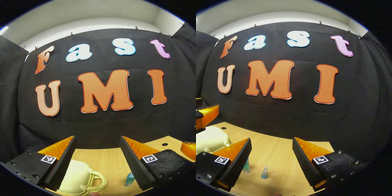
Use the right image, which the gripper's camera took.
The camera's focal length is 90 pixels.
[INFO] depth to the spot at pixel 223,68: 0.586 m
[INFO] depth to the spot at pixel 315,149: 0.104 m
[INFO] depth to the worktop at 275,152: 0.429 m
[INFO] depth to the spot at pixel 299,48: 0.538 m
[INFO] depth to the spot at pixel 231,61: 0.586 m
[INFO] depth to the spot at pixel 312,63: 0.540 m
